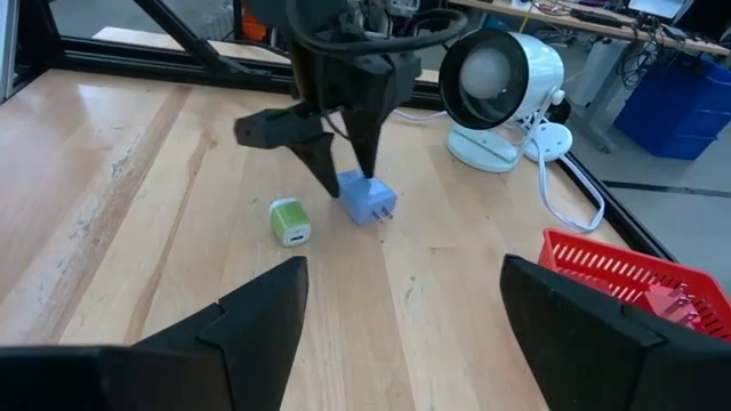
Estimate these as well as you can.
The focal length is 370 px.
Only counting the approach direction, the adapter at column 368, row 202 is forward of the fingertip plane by 237 millimeters.
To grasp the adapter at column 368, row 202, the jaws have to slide left.
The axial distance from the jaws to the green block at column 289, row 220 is 197 millimeters.
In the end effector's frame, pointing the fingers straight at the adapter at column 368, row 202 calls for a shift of 11 millimeters to the left and 66 millimeters down.
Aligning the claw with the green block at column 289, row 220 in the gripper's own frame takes 79 millimeters to the left and 68 millimeters down.
